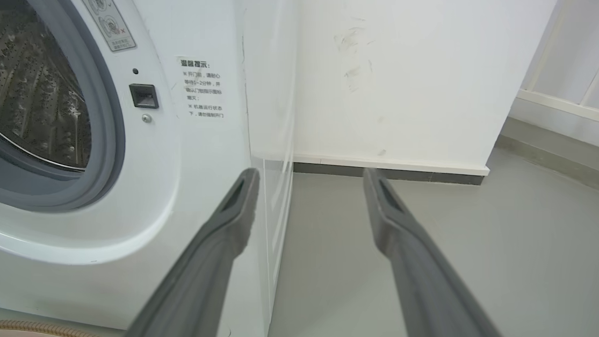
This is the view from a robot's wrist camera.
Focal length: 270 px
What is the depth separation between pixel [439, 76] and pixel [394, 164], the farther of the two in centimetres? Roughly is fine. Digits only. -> 16
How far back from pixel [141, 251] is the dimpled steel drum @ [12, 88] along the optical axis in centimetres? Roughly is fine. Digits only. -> 16
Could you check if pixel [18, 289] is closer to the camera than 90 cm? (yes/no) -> Yes.
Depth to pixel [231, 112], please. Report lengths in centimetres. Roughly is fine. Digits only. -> 23
